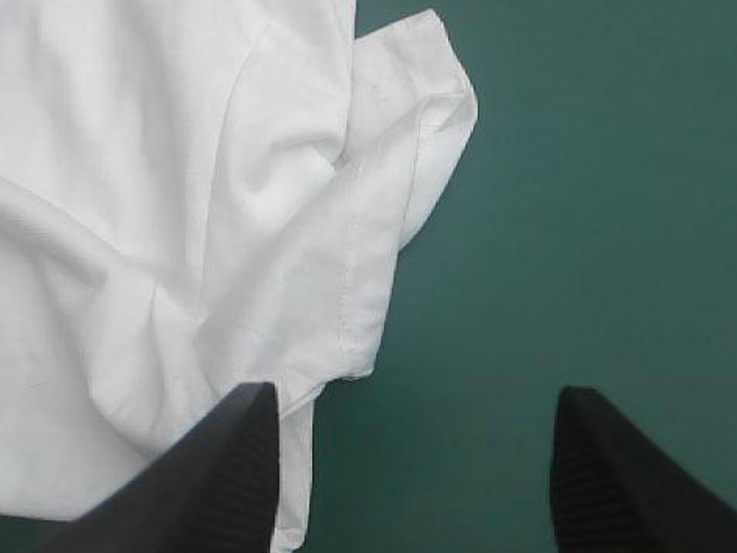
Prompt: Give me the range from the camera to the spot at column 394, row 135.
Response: 0.295 m

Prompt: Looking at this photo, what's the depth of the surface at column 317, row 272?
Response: 0.280 m

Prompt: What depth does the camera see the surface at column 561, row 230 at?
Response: 0.319 m

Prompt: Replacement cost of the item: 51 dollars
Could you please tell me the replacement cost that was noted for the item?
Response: 51 dollars

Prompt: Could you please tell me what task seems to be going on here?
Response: The gripper seems to be about to handle a crumpled piece of white fabric, perhaps to fold or straighten it.

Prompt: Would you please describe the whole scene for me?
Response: A crumpled piece of white fabric with visible seams lies on a plain dark green surface, filling much of the left side of the view. Two dark, ridged gripper fingers reach in from the bottom edge, one of them in front of part of the fabric.

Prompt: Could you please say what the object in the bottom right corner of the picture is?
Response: It is a dark, ridged gripper finger.

